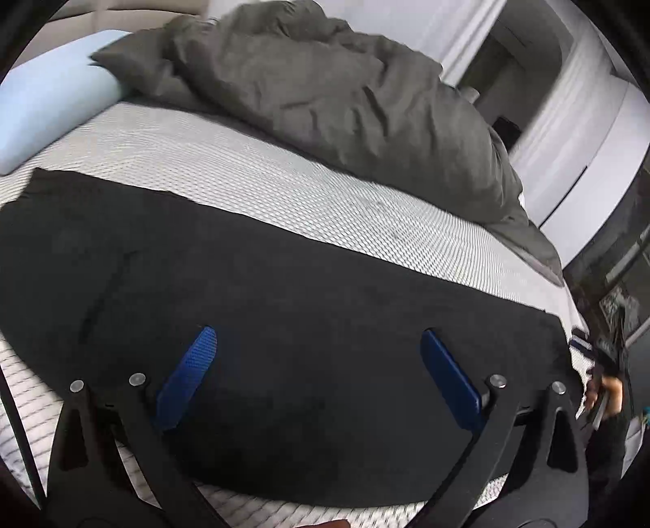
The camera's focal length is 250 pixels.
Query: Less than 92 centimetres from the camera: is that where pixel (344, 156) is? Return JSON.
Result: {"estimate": true}
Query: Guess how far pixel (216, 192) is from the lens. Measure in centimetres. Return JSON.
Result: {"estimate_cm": 30.6}
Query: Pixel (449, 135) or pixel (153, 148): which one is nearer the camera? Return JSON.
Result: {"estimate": "pixel (153, 148)"}
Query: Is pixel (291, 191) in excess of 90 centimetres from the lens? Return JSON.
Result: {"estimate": false}
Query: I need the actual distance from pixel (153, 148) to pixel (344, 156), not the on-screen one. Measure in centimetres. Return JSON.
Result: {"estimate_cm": 36.9}
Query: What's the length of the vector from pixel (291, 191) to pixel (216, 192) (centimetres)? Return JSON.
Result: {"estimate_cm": 12.1}
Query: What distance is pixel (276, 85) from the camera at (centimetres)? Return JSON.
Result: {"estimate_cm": 44.1}
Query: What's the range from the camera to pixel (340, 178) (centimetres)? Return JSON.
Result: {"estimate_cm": 49.0}
